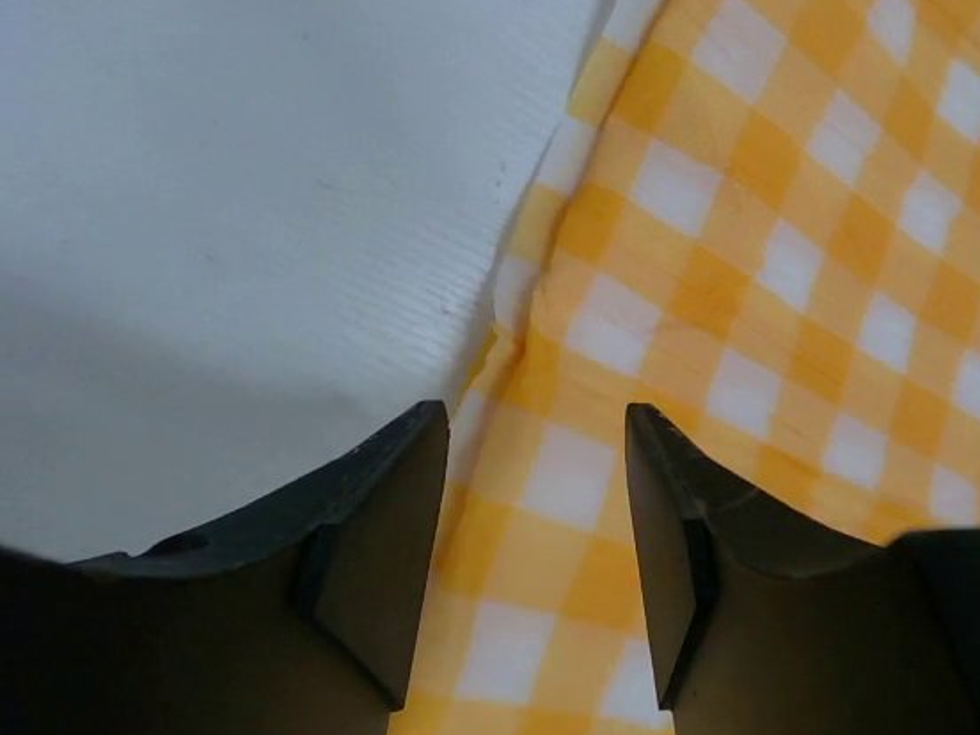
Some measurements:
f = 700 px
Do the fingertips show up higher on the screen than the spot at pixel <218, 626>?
yes
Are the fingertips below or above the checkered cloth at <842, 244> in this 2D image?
below
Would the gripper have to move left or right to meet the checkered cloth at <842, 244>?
right
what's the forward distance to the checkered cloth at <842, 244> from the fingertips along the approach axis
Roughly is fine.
around 4 inches
